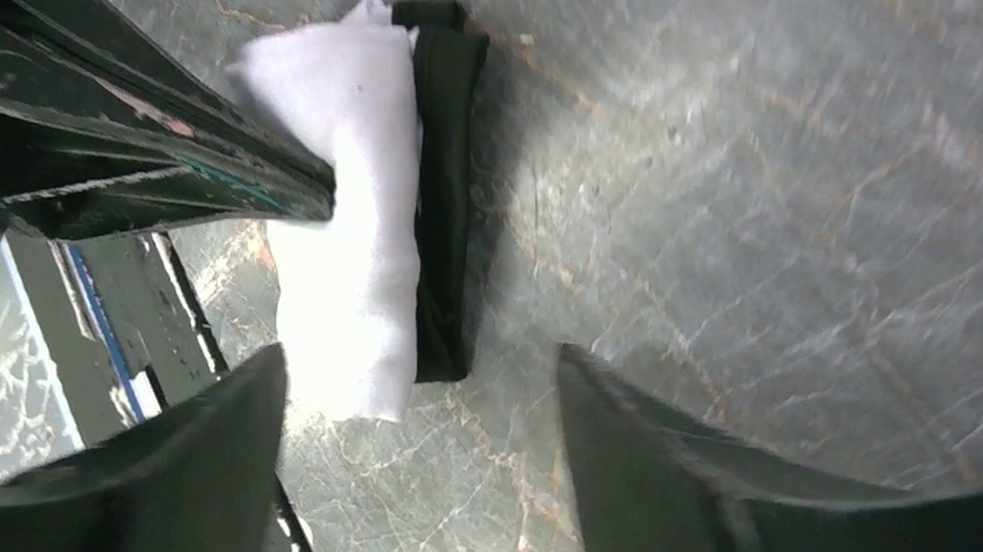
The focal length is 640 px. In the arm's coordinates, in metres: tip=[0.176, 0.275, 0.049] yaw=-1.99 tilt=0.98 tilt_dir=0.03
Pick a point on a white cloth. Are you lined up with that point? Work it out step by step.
White cloth: pixel (325, 74)
Going straight down, the gripper lands at: (503, 337)
Offset right in the picture ≈ -0.028 m
Offset up in the picture ≈ 0.070 m
Picture right, in the arm's axes = (cos(yaw), sin(yaw)) = (cos(-1.99), sin(-1.99)) = (-0.407, -0.913)
Picture up, in the arm's axes = (-sin(yaw), cos(yaw)) = (0.913, -0.407)
Move = offset right × picture right + offset up × picture up = -0.028 × (-0.407, -0.913) + 0.070 × (0.913, -0.407) = (0.075, -0.003) m
Target = tip + move = (0.176, 0.275) + (0.075, -0.003) = (0.251, 0.272) m
Distance to move = √(0.075² + (-0.003)²) = 0.075 m
Lined up (within 0.02 m)? 0.075 ≥ 0.02, so no
